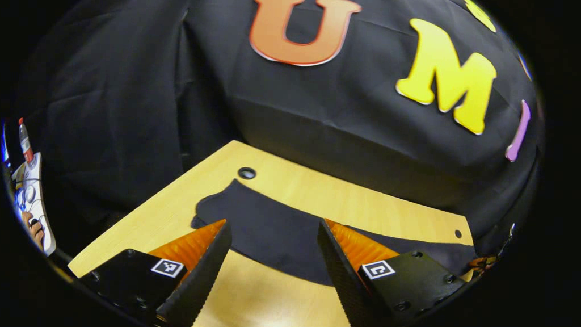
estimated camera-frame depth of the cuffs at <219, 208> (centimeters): 36.8
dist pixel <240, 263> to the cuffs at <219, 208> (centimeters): 14.8
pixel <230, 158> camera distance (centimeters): 54.8
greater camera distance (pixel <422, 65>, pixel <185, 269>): pixel <422, 65>
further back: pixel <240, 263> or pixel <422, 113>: pixel <422, 113>
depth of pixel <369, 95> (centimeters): 42.3
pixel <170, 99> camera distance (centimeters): 52.8
